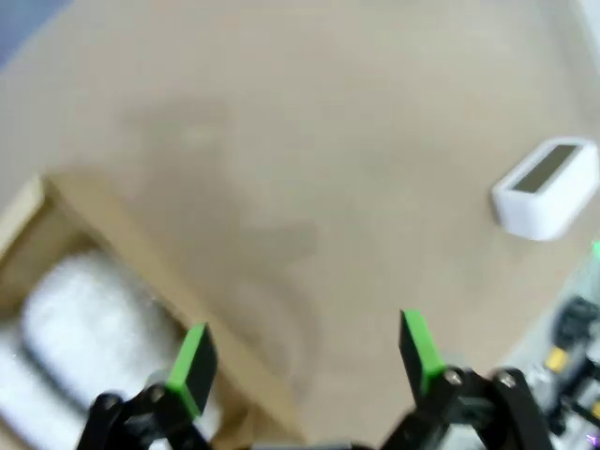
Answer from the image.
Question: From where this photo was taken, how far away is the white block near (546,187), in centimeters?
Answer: 25.7 centimeters

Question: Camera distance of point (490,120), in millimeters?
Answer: 296 millimeters

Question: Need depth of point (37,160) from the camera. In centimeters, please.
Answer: 20.1 centimeters

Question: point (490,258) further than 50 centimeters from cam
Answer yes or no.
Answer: no

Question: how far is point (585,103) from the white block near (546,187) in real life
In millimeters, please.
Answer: 241 millimeters

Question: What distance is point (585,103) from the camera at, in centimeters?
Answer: 33.8 centimeters

